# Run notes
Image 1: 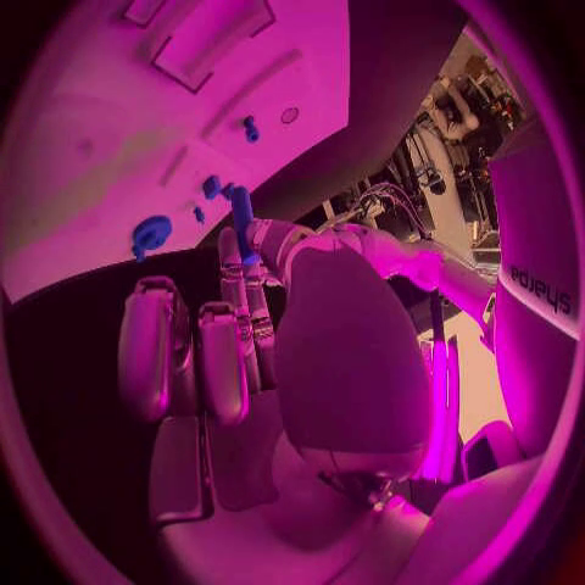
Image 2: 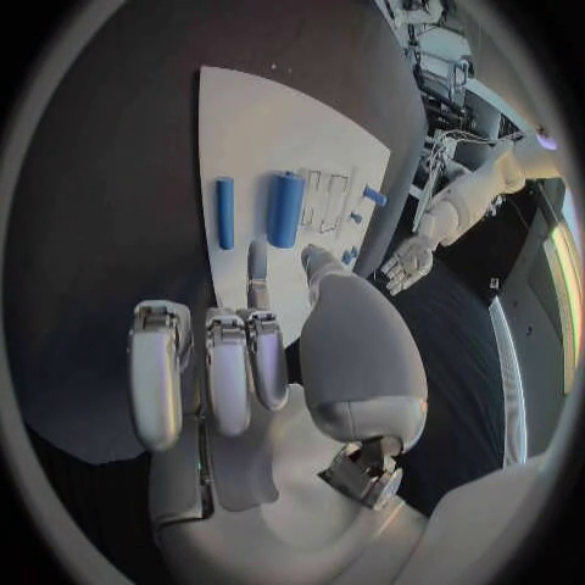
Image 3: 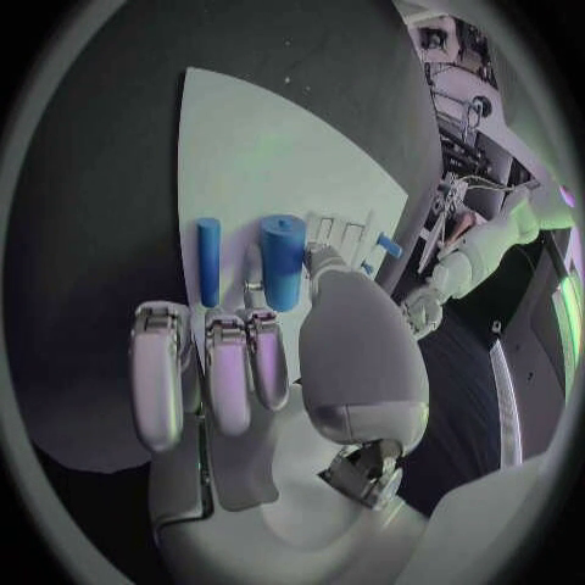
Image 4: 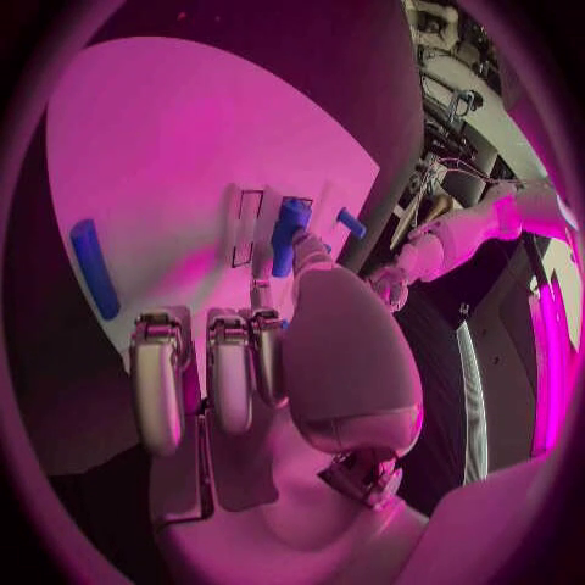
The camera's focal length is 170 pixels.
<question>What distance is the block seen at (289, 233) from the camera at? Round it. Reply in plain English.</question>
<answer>Looks like 14 cm.</answer>
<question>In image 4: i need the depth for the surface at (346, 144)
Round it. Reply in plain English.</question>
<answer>Approximately 16 cm.</answer>
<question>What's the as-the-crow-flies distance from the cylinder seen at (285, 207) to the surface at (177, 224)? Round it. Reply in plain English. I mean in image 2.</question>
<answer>They're about 10 cm apart.</answer>
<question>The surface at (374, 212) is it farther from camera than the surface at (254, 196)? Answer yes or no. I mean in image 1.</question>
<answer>Yes</answer>
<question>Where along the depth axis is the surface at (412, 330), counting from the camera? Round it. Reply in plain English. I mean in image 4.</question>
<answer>Around 151 cm.</answer>
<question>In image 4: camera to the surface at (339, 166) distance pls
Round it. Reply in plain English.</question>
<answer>I'd estimate 17 cm.</answer>
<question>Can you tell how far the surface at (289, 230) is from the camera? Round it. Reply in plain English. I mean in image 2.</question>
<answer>That's 16 cm.</answer>
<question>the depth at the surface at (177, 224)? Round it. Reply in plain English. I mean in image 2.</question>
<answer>It's roughly 11 cm from the lens.</answer>
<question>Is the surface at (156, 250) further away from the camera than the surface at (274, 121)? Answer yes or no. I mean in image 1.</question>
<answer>Yes</answer>
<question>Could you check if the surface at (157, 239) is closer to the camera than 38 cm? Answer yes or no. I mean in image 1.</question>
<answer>Yes</answer>
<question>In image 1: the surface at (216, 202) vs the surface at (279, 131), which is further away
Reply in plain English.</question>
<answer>The surface at (216, 202) is deeper.</answer>
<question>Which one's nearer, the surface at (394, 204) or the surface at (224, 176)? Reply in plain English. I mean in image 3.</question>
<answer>The surface at (224, 176).</answer>
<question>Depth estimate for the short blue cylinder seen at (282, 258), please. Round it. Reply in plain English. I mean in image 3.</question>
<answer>12 cm from the camera.</answer>
